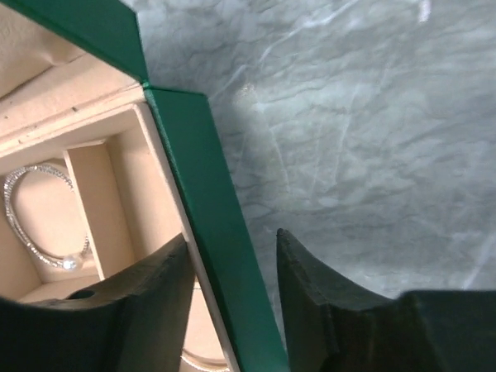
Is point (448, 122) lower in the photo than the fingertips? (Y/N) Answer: N
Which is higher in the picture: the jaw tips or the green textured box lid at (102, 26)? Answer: the green textured box lid at (102, 26)
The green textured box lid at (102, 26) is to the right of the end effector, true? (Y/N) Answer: N
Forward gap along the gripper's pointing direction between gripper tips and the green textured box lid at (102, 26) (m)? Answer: 0.021 meters
